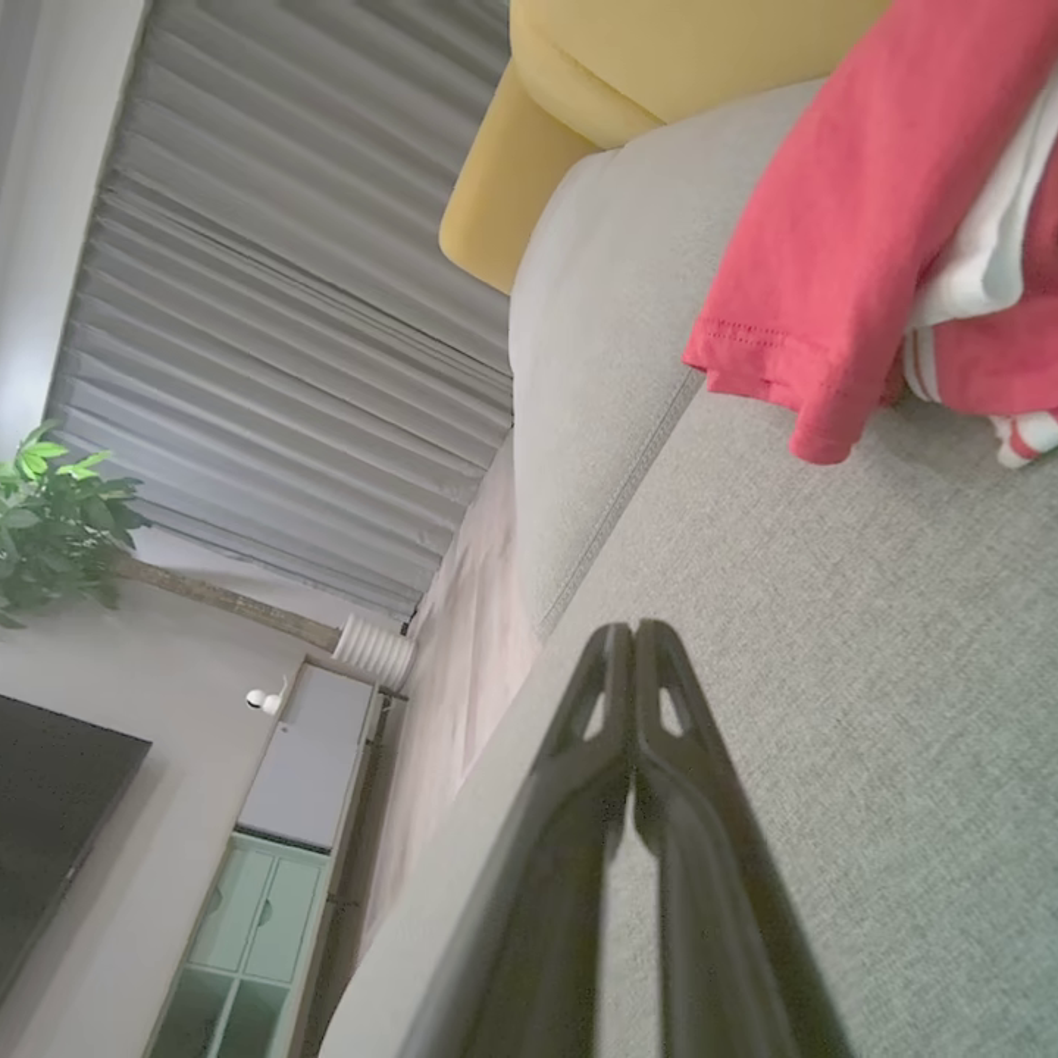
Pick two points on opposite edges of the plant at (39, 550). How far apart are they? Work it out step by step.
Actual size: about 77.7 cm
Edge pixels: (8, 628), (76, 459)
Size in pixels = sqrt((76 - 8)^2 + (628 - 459)^2) = 182 px
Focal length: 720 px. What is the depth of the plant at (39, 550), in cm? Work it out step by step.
Depth = focal length * actual size / size in pixels = 720 * 77.7 / 182 = 307.4 cm
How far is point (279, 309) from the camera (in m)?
3.44
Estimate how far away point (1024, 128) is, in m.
0.15
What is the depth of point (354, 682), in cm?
322.9
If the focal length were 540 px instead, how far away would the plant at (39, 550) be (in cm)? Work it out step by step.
Depth = focal length * actual size / size in pixels = 540 * 77.7 / 182 = 230.5 cm
